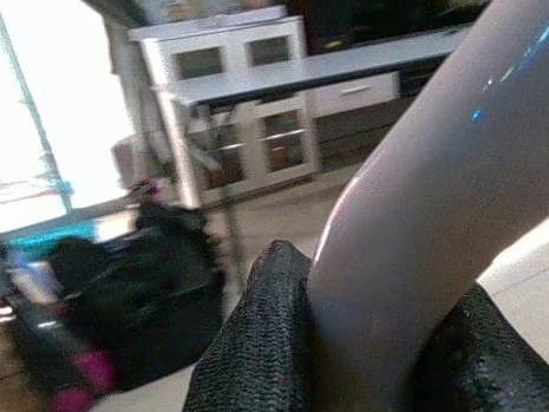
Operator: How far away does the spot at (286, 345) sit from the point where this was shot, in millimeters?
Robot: 60 millimeters
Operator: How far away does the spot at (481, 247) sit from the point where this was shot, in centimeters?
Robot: 6 centimeters
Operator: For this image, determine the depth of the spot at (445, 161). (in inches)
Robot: 2 inches
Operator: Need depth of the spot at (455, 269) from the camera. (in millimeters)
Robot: 61 millimeters
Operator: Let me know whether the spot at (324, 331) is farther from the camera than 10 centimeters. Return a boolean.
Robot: False
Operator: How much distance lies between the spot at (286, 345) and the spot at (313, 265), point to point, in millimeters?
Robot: 16 millimeters
